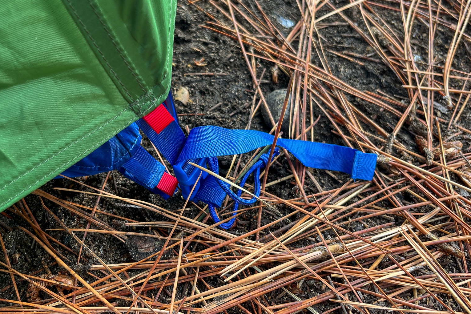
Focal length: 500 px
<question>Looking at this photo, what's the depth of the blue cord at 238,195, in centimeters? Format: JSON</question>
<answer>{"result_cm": 35.6}</answer>
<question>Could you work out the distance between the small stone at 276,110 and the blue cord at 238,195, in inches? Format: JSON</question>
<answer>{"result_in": 3.2}</answer>
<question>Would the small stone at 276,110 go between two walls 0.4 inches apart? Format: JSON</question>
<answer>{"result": false}</answer>
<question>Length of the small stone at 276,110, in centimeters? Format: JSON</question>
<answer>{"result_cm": 3.8}</answer>
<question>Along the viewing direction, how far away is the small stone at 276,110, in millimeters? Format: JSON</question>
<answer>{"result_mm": 400}</answer>
